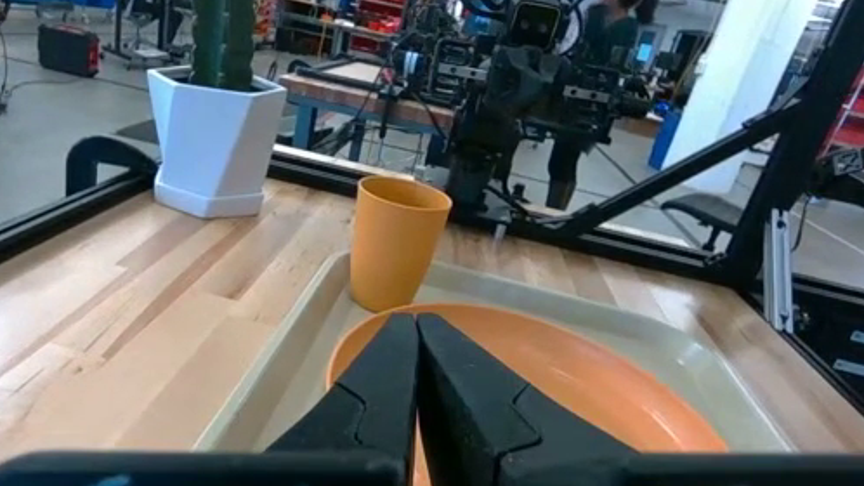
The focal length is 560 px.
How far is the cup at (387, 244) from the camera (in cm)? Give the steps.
Actual size ≈ 6.5 cm
Edges: (353, 239), (434, 251)
Apparent size = √((434 - 353)² + (251 - 239)²) = 82 px
Distance = focal length × actual size / apparent size = 560 × 6.5 / 82 = 44.4 cm
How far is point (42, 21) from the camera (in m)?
4.936
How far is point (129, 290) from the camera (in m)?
0.447
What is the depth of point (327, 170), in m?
0.819
